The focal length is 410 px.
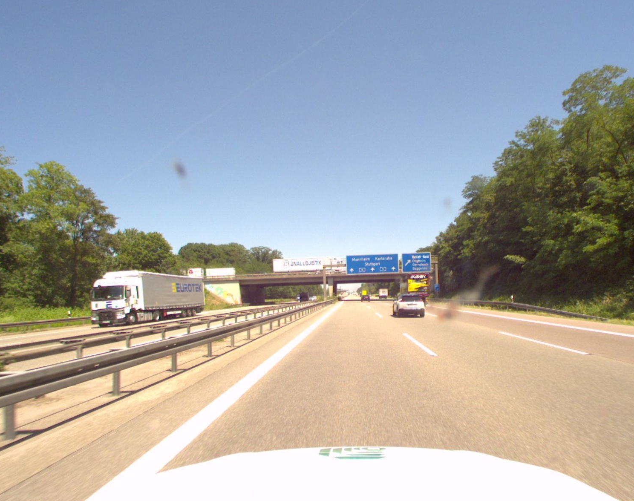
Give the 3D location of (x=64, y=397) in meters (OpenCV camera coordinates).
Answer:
(-3.97, 2.32, 6.69)

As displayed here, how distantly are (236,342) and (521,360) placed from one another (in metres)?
8.70

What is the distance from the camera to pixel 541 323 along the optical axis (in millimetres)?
18458

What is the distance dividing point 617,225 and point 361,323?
18521 millimetres

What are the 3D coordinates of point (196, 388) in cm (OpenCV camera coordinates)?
(-196, 226, 677)

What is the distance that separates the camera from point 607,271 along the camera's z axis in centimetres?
2862

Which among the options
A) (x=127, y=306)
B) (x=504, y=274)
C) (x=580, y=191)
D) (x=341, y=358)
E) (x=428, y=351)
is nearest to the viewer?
(x=341, y=358)

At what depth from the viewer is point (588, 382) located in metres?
6.40

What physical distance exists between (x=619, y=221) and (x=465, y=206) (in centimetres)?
3621

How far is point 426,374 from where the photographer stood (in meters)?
7.36

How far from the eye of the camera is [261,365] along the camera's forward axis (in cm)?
899

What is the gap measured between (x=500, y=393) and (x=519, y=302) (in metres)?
28.4

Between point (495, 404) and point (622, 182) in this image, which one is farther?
point (622, 182)

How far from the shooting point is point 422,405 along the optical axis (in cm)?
530

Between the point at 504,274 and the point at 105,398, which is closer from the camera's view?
the point at 105,398

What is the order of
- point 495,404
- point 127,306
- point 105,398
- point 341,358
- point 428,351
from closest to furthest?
point 495,404 < point 105,398 < point 341,358 < point 428,351 < point 127,306

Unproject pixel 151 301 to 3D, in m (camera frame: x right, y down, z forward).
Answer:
(-13.17, 4.21, 34.26)

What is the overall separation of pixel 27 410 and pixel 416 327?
1486 cm

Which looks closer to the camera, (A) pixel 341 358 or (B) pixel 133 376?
(B) pixel 133 376

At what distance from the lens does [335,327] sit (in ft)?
61.8

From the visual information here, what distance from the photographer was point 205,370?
8.50m

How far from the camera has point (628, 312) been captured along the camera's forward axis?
68.9ft

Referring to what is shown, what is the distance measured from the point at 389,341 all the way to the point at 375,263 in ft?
204
